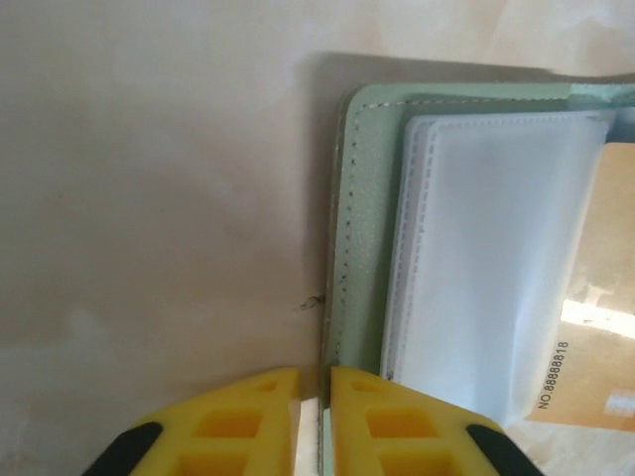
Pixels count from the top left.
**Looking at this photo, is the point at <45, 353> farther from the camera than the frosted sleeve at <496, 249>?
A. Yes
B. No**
B

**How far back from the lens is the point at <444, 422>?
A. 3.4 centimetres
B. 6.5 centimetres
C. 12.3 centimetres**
B

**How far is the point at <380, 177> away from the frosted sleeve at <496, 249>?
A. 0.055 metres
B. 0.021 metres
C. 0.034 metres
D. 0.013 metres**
C

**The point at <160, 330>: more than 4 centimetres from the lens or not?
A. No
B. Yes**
B

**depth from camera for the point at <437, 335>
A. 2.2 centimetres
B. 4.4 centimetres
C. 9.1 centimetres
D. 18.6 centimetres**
C

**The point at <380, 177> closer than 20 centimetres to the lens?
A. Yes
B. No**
A

